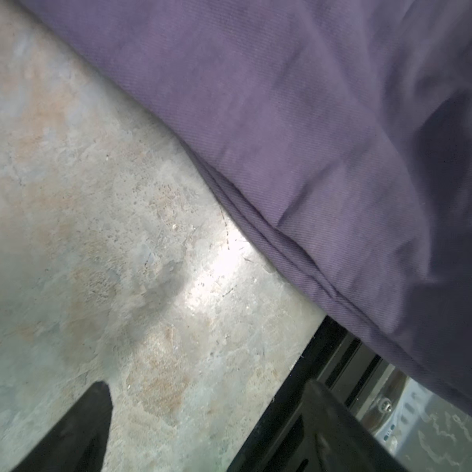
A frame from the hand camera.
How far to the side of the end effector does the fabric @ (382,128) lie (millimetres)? right by 110
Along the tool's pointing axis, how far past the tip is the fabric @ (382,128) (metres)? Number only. 0.115
